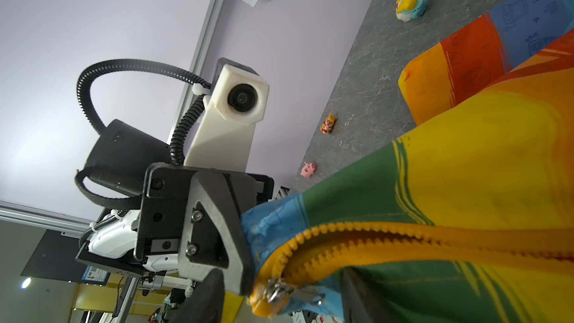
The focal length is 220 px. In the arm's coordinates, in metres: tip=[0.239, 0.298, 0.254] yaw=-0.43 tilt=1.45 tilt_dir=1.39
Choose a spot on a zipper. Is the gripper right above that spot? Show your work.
Zipper: pixel (332, 247)
Going straight down, the gripper lands at: (278, 280)
Gap right in the picture ≈ 0.022 m
Gap up in the picture ≈ 0.007 m
Picture right, in the arm's axes = (cos(yaw), sin(yaw)) = (cos(-0.43), sin(-0.43)) = (0.909, -0.417)
Picture up, in the arm's axes = (-sin(yaw), cos(yaw)) = (0.417, 0.909)
Move = gap right × picture right + gap up × picture up = 0.022 × (0.909, -0.417) + 0.007 × (0.417, 0.909) = (0.023, -0.003) m
New position = tip + move = (0.239, 0.298) + (0.023, -0.003) = (0.262, 0.295) m
Distance to move = √(0.023² + (-0.003)²) = 0.023 m
Lined up (within 0.02 m)? 0.023 ≥ 0.02, so no
